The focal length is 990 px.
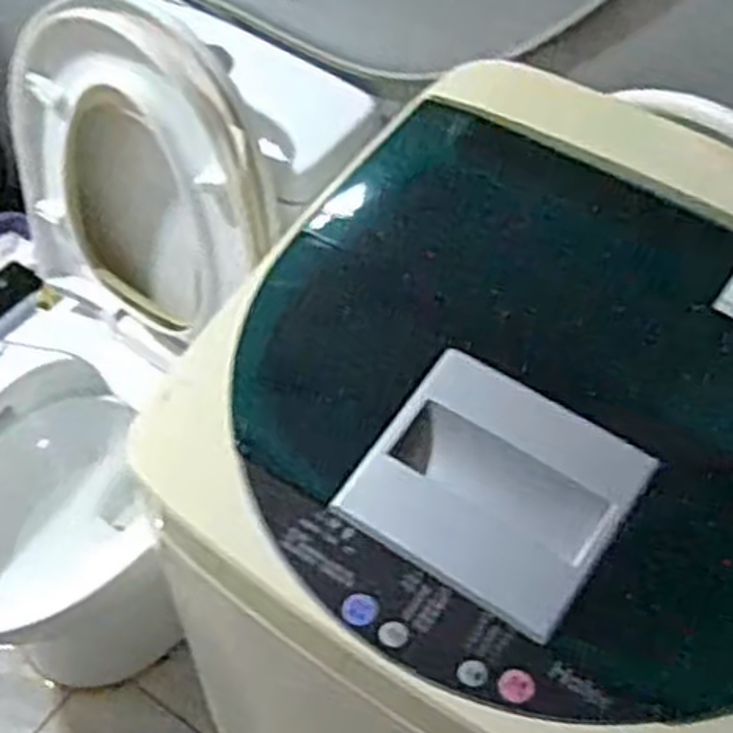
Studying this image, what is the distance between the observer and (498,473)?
64.3 centimetres

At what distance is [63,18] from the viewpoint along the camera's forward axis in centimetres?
93.3

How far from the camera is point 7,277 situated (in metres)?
1.28

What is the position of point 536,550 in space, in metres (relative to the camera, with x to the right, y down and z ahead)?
(0.105, 0.117, 0.612)

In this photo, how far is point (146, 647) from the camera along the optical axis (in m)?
1.40

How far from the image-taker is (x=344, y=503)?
629 millimetres

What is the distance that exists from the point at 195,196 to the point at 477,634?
0.55 m

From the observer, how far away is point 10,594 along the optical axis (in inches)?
47.05

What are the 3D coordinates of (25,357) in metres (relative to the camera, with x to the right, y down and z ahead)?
(-0.439, -0.007, 1.261)

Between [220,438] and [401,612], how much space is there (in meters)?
0.17

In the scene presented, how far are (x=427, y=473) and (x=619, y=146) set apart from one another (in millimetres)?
321

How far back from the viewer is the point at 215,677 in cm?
125.5

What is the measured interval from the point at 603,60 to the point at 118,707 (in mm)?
1073

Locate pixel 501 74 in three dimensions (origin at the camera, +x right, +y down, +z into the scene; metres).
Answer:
(0.103, -0.221, 0.807)

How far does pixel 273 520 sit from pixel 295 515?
15 millimetres

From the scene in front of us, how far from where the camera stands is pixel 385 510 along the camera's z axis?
62.9cm

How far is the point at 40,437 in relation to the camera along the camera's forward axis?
4.167 ft
